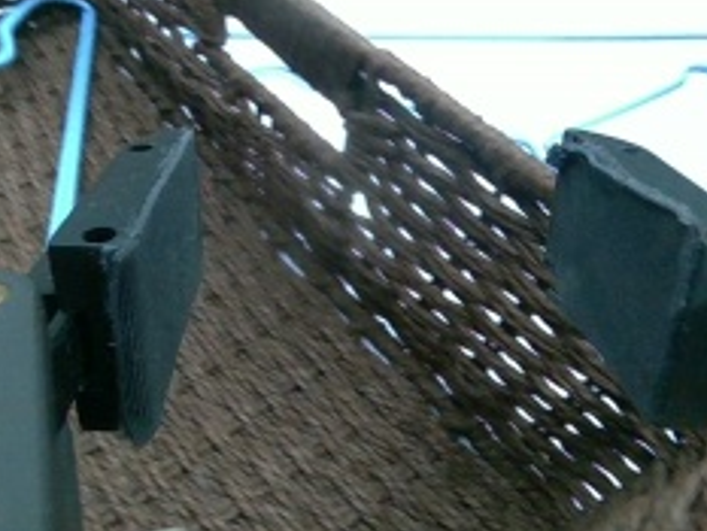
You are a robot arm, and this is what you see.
sensor-to-basket wall at column 420, row 192 distance: 0.214m
the surface at column 301, row 326 observed depth: 0.268m
viewer distance to the surface at column 487, row 365: 0.222m
